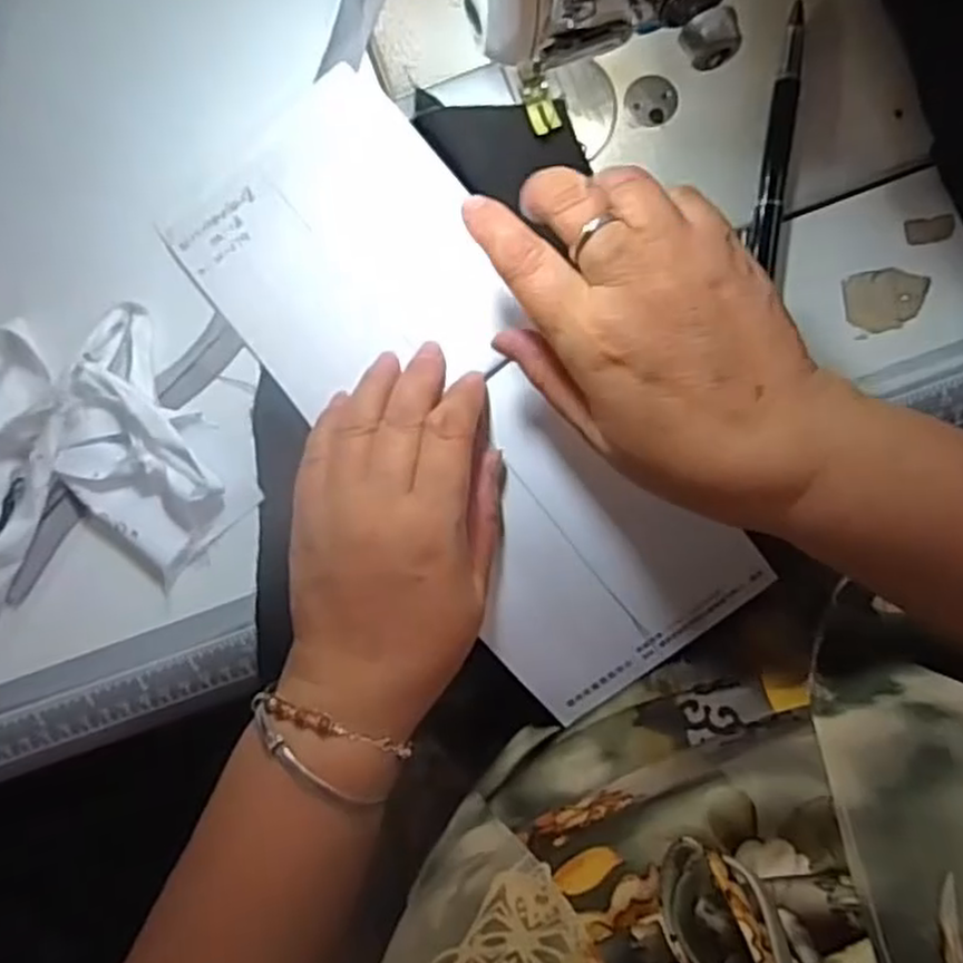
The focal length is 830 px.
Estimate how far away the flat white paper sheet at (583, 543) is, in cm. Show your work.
Endpoints: (255, 145), (671, 656)
Actual span ≈ 30.0 cm
Span in pixels = √((671 - 255)² + (656 - 145)²) = 659 px
Distance = focal length × actual span / span in pixels = 830 × 30.0 / 659 = 37.8 cm
